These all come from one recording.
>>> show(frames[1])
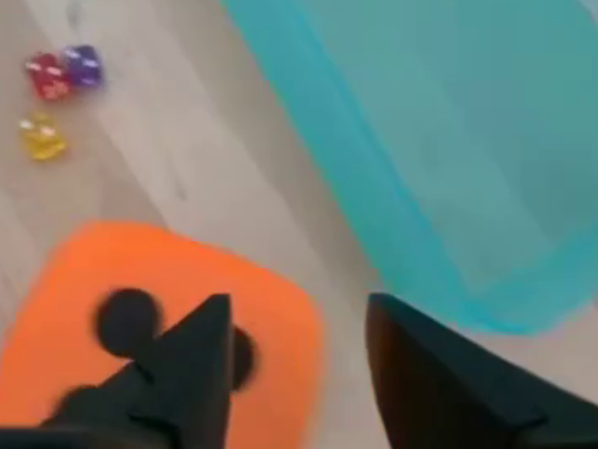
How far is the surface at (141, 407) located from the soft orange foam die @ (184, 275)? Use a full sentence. The straight-line distance between the surface at (141, 407) and the soft orange foam die @ (184, 275) is 8.3 cm.
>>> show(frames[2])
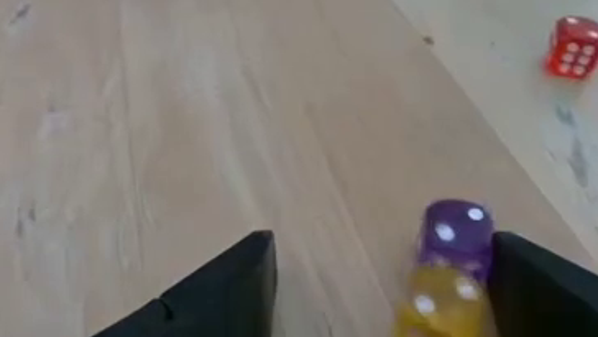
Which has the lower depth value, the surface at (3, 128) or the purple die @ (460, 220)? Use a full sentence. In this photo, of the surface at (3, 128) and the purple die @ (460, 220), the one closer to the camera is the purple die @ (460, 220).
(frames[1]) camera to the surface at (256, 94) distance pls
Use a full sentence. Relative to the camera, the surface at (256, 94) sits at a depth of 24.3 cm.
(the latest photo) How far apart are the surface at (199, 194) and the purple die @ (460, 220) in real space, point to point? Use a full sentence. Between the surface at (199, 194) and the purple die @ (460, 220), the distance is 5.8 cm.
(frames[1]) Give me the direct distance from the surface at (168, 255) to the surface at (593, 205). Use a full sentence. Going straight from the surface at (168, 255) to the surface at (593, 205) covers 21.2 cm.
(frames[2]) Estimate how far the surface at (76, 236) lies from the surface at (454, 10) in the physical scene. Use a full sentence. As the crow flies, the surface at (454, 10) to the surface at (76, 236) is 13.5 cm.
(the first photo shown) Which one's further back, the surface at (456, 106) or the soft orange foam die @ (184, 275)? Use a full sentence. When the surface at (456, 106) and the soft orange foam die @ (184, 275) are compared by camera distance, the farther is the surface at (456, 106).
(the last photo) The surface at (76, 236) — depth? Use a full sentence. The distance between the lens and the surface at (76, 236) is 11.4 cm.
